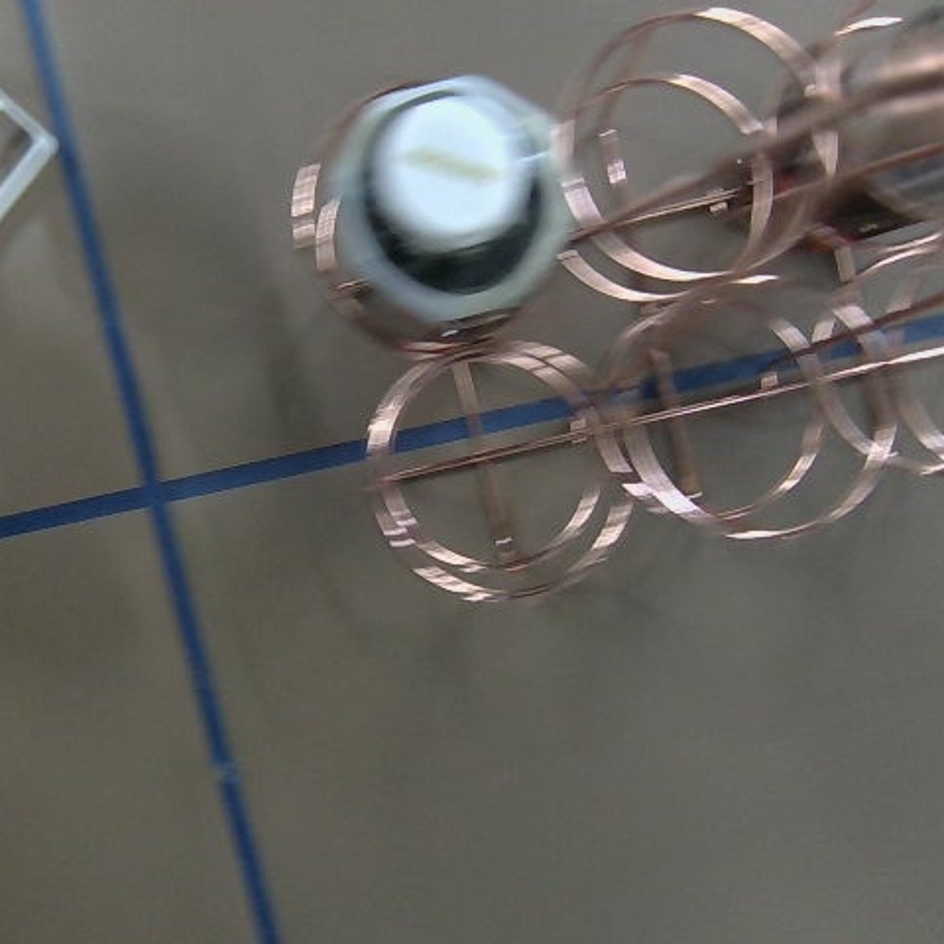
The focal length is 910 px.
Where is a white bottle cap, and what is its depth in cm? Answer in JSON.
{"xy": [451, 172], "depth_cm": 20.3}
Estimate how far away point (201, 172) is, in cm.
41.4
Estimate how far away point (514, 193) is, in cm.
21.4
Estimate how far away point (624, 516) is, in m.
0.41
